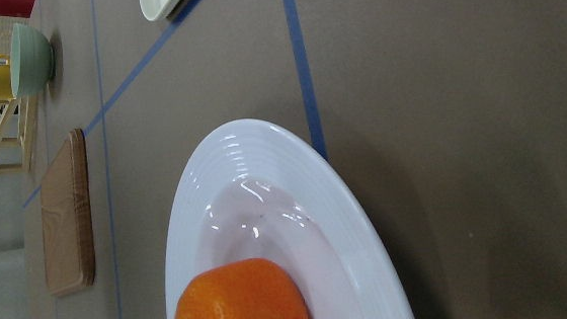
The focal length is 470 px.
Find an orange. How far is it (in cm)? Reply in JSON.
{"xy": [247, 297], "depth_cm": 22.1}
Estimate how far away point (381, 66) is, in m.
0.209
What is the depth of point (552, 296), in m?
0.150
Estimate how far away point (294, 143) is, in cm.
19.8
